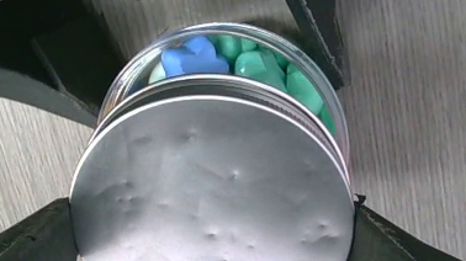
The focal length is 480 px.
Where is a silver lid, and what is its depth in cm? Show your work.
Location: (212, 206)
Endpoints: (71, 213), (352, 219)
Apparent span = √((352 − 71)² + (219 − 213)²) = 281 px
Physical span ≈ 7.9 cm
Depth = focal length × physical span / apparent span = 480 × 7.9 / 281 = 13.5 cm
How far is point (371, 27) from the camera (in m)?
0.191
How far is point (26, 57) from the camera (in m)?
0.154
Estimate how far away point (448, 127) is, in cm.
19.7
